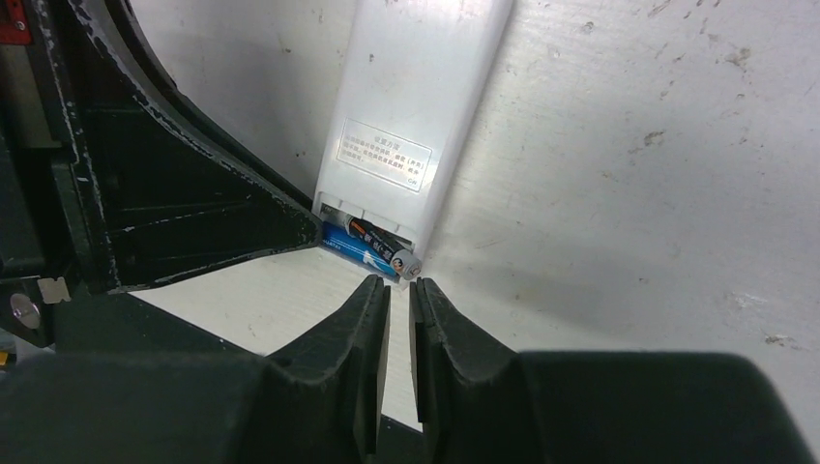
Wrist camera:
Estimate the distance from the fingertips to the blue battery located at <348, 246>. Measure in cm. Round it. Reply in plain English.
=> I'd put it at 5 cm.
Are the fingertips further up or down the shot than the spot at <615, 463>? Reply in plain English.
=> The fingertips are further up in the shot.
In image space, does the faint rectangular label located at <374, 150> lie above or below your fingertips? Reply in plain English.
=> The faint rectangular label located at <374, 150> appears above the fingertips in the camera image.
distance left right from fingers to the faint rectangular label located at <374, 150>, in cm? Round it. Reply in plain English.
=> 1 cm left, more or less.
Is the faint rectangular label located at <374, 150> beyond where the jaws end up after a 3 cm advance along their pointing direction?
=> Yes
